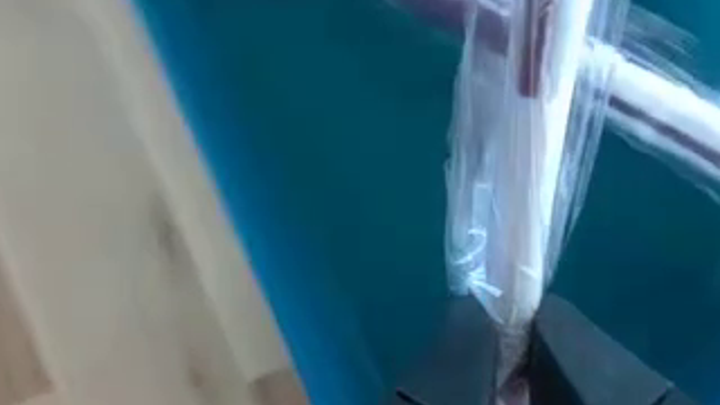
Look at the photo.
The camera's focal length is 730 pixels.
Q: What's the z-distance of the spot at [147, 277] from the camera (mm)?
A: 194 millimeters
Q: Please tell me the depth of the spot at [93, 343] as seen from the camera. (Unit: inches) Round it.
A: 8 inches
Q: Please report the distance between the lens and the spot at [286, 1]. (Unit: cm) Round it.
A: 19 centimeters
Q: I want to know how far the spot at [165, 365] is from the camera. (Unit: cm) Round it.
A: 19 centimeters
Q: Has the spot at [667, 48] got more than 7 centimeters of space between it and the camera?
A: Yep
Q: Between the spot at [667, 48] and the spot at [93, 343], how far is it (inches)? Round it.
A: 6 inches
